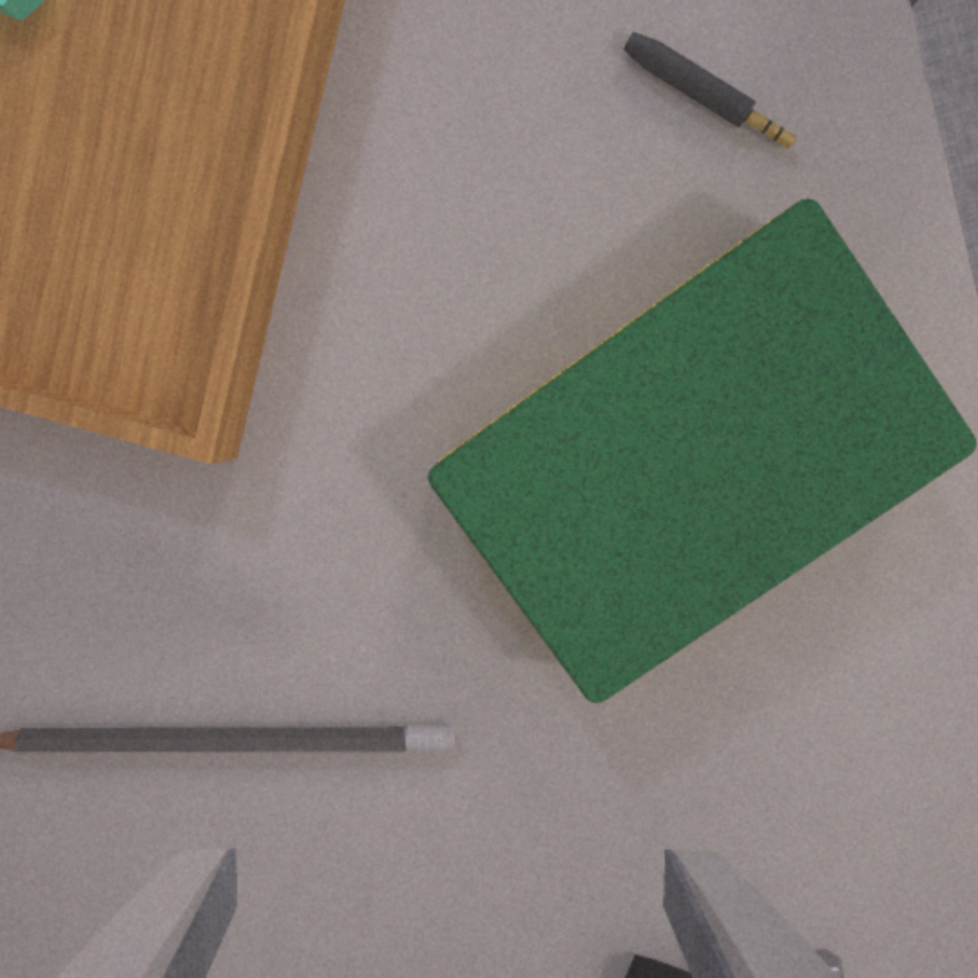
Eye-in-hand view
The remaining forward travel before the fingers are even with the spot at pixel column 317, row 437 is 10.9cm.
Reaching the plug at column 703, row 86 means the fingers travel 6.4cm to the right, 15.1cm up and 9.6cm forward.
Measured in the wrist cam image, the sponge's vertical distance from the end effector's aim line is 5.9cm up.
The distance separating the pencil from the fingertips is 12.5cm.
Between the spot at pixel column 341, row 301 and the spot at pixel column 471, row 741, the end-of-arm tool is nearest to the spot at pixel column 471, row 741.
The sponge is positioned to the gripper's right.
